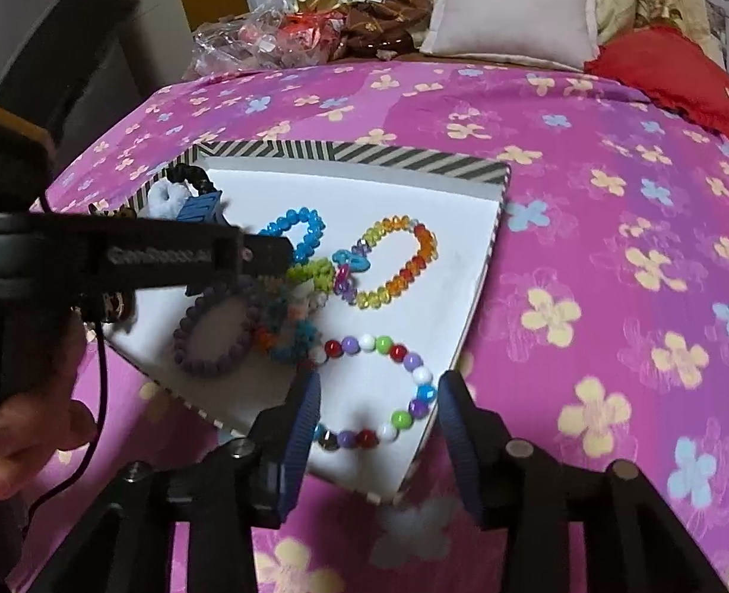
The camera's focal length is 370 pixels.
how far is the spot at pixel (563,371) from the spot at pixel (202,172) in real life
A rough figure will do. Roughly 30 centimetres.
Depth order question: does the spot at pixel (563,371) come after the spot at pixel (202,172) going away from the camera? no
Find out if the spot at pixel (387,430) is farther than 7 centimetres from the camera yes
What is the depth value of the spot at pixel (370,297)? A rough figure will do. I'd estimate 21 centimetres.
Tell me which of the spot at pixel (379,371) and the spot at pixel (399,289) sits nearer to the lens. Looks like the spot at pixel (379,371).
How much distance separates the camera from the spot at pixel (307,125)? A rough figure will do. The spot at pixel (307,125) sits about 39 centimetres away.
